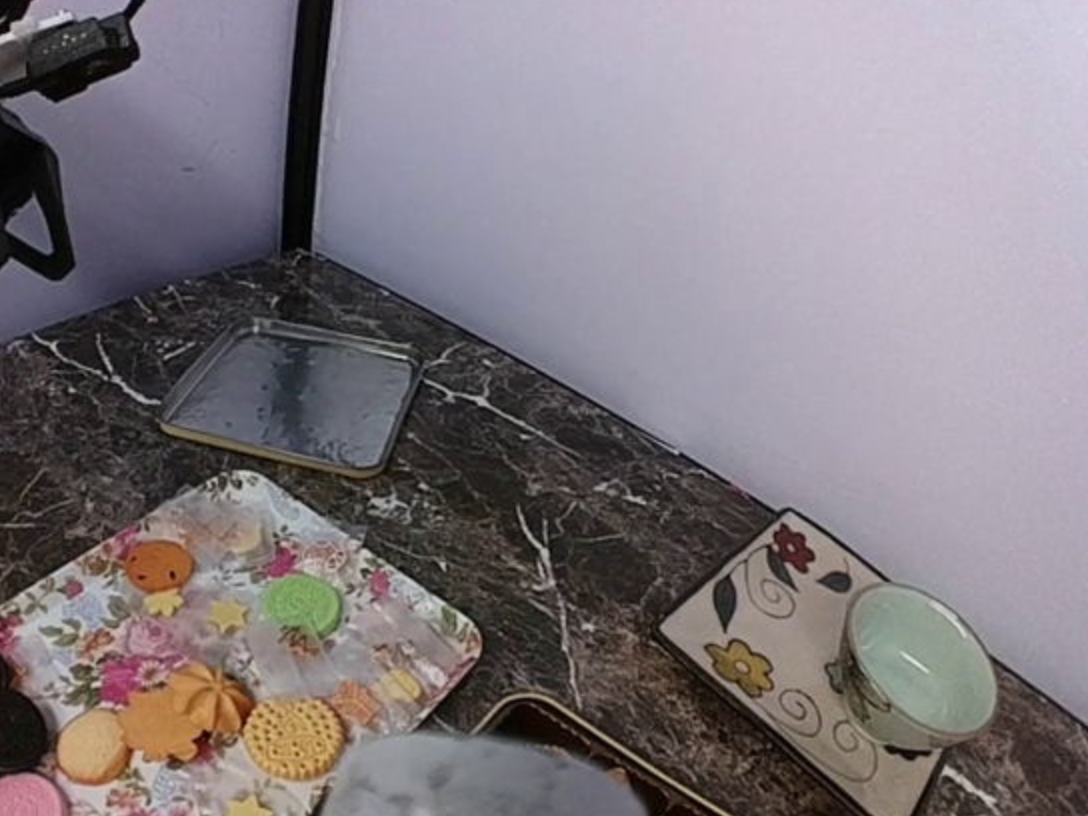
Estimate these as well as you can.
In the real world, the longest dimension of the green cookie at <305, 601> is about 46 millimeters.
